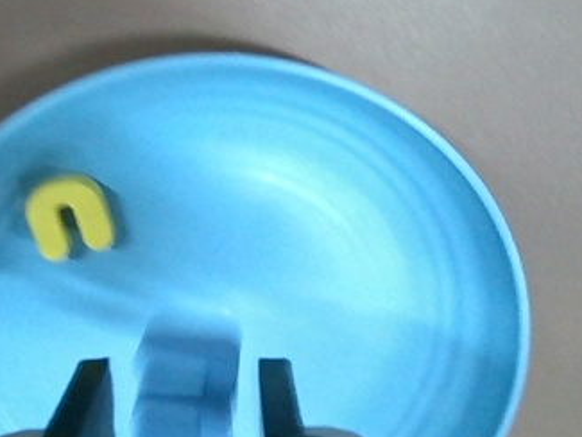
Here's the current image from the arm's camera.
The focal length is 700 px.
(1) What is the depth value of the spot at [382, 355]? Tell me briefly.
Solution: Around 10 inches.
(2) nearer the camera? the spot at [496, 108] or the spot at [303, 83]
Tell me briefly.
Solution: The spot at [303, 83], I think.
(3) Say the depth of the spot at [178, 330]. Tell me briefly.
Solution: Estimated at 9 inches.
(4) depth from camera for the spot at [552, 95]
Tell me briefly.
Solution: I'd estimate 9 inches.
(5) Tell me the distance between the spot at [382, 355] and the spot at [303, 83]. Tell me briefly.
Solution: It comes to 4 inches.
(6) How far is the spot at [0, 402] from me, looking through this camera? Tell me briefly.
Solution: Approximately 9 inches.
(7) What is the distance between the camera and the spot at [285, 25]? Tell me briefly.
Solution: Close to 8 inches.
